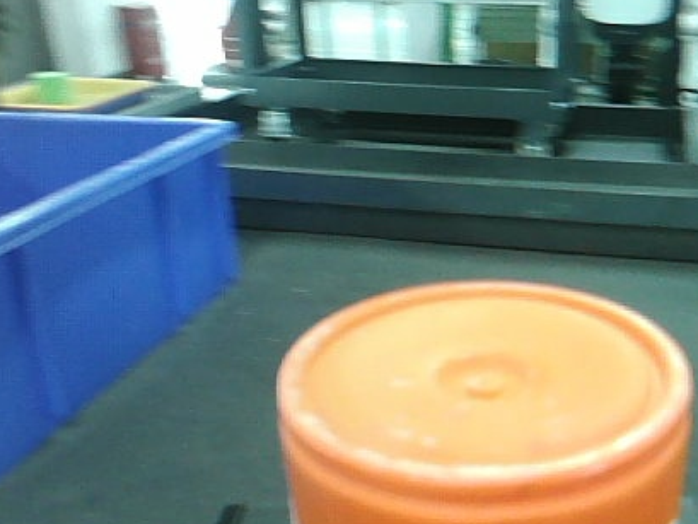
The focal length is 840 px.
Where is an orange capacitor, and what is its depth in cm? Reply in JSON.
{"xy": [483, 509], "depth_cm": 7.8}
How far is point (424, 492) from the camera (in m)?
0.077
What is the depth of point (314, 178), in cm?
102.7
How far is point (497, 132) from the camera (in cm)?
176.8
